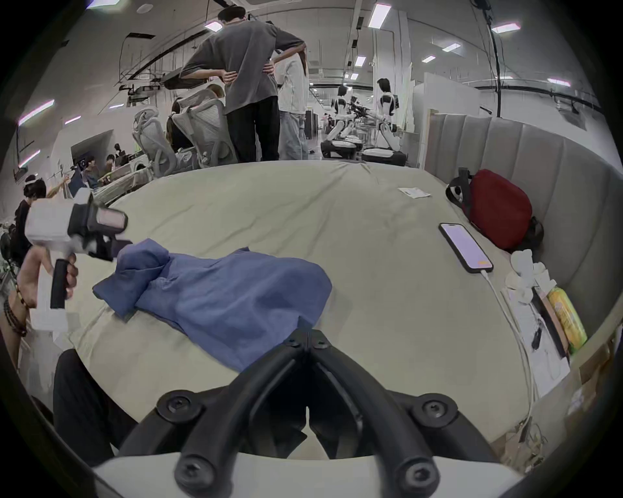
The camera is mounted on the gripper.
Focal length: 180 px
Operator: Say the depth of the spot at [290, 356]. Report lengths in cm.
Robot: Close to 7.7cm.
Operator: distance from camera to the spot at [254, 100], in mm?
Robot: The spot at [254, 100] sits about 789mm away.
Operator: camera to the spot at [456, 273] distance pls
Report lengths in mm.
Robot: I'd estimate 259mm.
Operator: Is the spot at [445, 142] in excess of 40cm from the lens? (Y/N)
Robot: Y
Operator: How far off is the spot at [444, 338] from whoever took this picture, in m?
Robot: It's about 0.173m away.
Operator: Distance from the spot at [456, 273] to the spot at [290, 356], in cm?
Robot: Best guess: 32.2cm.
